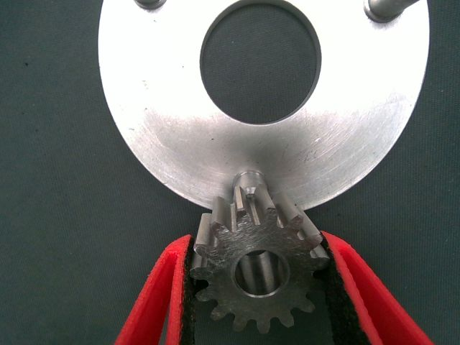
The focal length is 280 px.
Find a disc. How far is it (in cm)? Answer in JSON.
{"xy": [315, 152], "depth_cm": 12.3}
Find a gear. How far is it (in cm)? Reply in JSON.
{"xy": [257, 284], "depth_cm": 8.5}
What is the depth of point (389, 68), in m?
0.113
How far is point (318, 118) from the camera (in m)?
0.120
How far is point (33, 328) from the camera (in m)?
0.159
